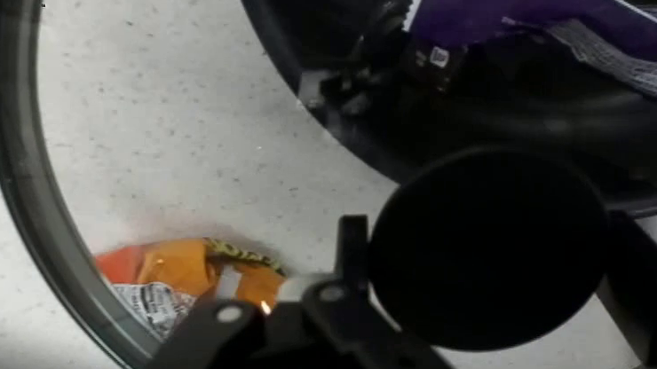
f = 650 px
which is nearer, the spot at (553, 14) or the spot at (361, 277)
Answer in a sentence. Of the spot at (553, 14) and the spot at (361, 277), the camera is closer to the spot at (361, 277).
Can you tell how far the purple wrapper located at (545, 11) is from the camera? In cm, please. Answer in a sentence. From the lens, the purple wrapper located at (545, 11) is about 23.3 centimetres away.
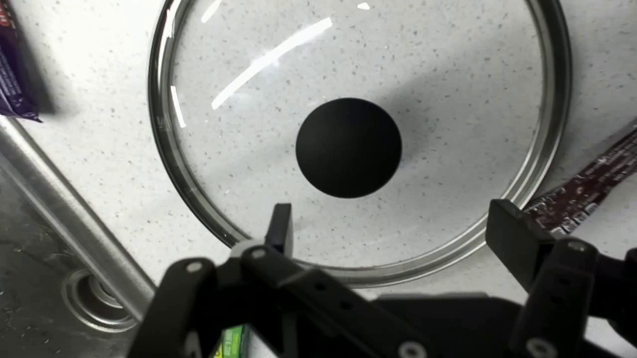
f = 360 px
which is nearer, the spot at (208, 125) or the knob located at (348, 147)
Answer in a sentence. Of the spot at (208, 125) and the knob located at (348, 147), the camera is closer to the knob located at (348, 147).
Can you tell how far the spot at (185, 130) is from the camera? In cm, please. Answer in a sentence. From the lens, the spot at (185, 130) is about 27.1 centimetres away.
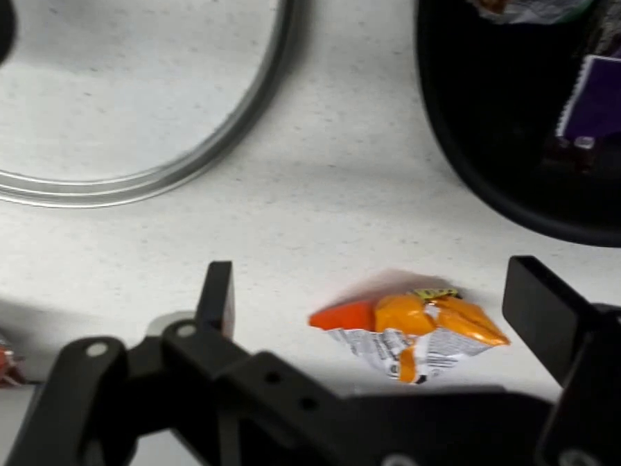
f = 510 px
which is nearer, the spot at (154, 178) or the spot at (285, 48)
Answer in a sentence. Of the spot at (154, 178) and the spot at (285, 48), the camera is closer to the spot at (285, 48).
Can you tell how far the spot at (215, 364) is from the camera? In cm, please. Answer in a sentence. From the lens, the spot at (215, 364) is about 9.9 centimetres away.
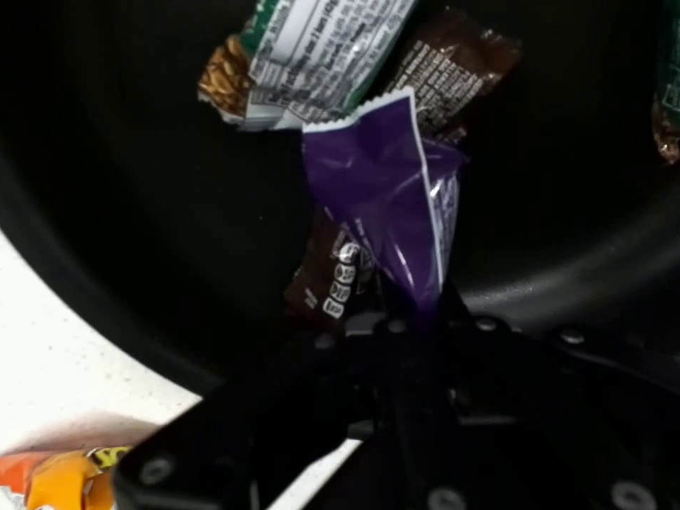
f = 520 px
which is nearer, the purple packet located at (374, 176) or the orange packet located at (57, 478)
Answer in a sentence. Of the purple packet located at (374, 176) and the orange packet located at (57, 478), the camera is closer to the purple packet.
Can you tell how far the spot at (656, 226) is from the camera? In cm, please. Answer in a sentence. From the lens, the spot at (656, 226) is about 21.2 centimetres away.
